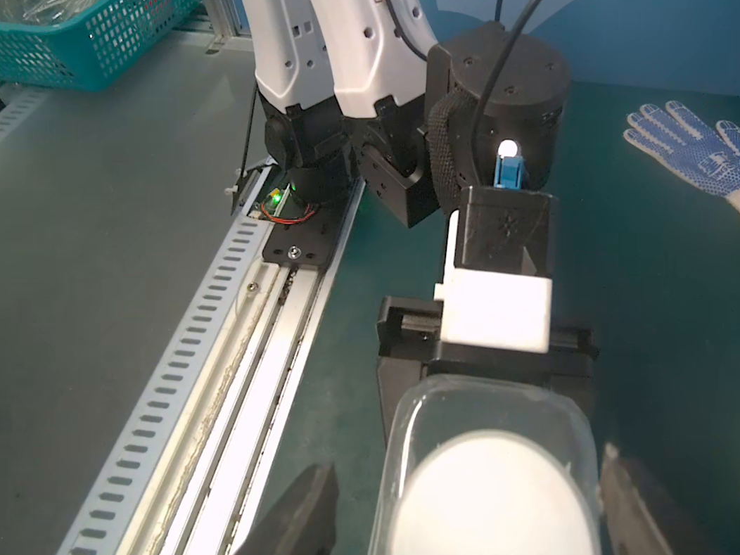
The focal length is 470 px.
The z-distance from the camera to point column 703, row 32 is 561 mm.
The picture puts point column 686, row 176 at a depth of 529 mm.
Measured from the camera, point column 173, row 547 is 405 mm away.
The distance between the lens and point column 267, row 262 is 532 mm.
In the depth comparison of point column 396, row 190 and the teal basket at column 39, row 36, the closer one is point column 396, row 190.
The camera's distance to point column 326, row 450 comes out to 422 mm.
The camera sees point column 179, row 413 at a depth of 461 mm.
